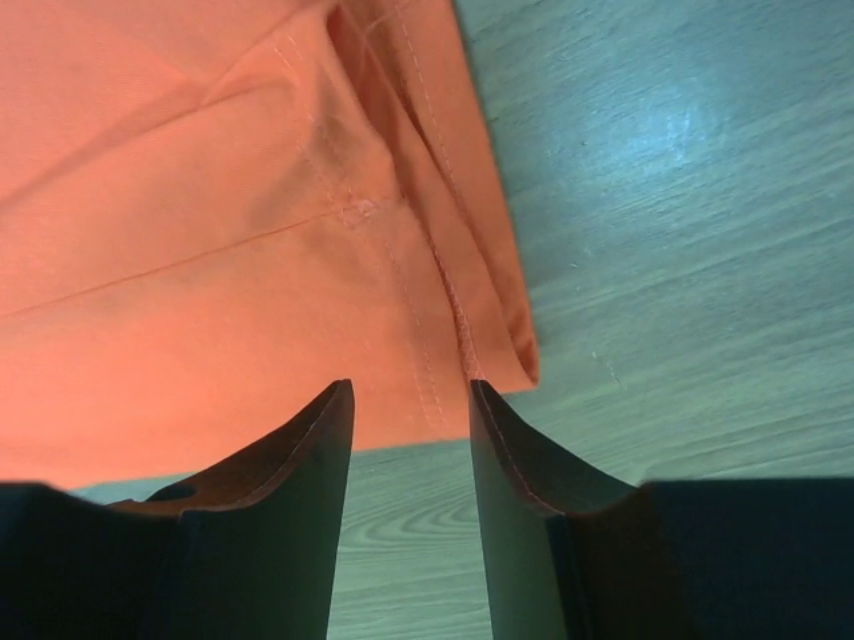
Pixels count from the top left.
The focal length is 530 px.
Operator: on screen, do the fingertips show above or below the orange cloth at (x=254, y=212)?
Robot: Below
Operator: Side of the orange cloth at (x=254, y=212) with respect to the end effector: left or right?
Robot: Left
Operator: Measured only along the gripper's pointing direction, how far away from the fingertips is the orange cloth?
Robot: 1.8in
